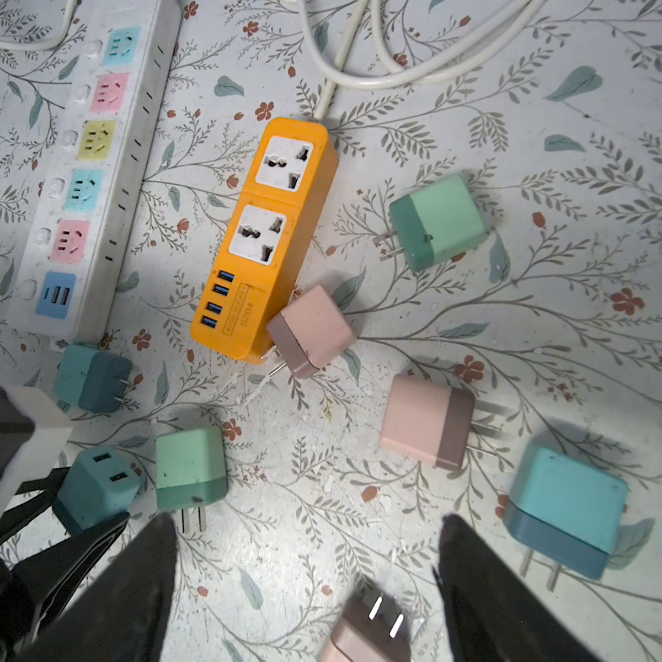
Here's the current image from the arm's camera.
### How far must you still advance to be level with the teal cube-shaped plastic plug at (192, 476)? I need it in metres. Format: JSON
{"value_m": 0.110}

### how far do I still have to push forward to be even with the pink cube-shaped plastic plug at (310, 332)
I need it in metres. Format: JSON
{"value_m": 0.144}

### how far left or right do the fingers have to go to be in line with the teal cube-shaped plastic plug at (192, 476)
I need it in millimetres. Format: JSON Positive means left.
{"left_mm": 77}

